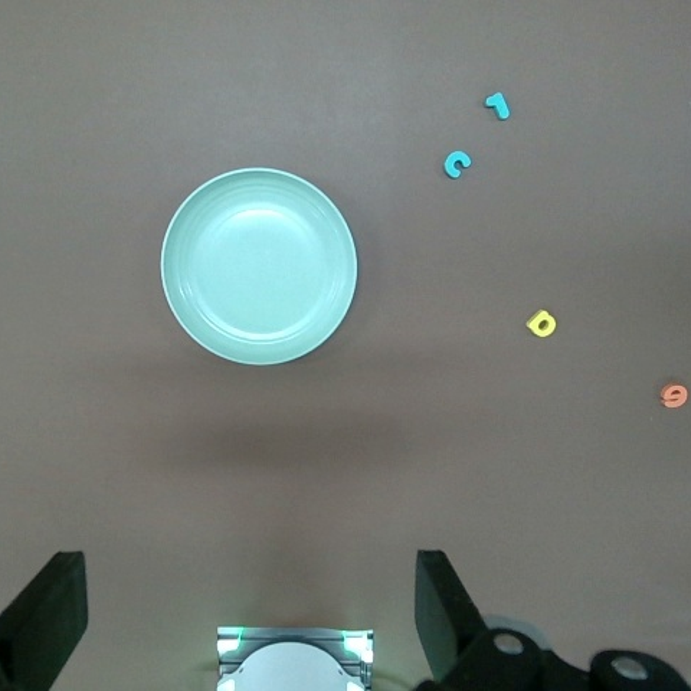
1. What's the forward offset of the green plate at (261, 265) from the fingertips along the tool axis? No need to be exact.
Roughly 17 inches
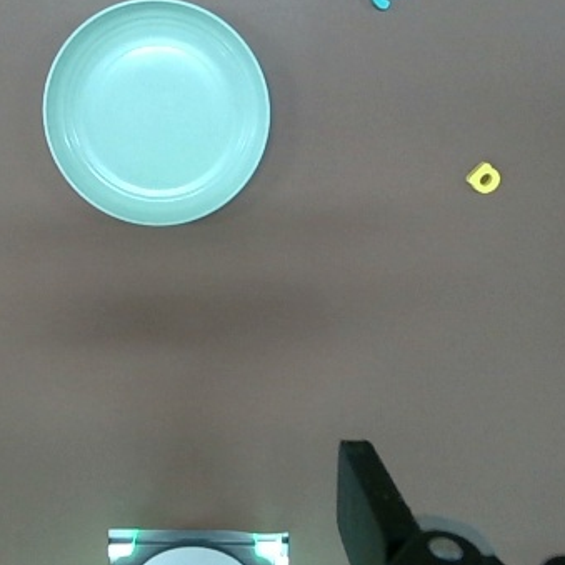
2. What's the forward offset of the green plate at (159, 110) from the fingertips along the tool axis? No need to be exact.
Roughly 17 inches
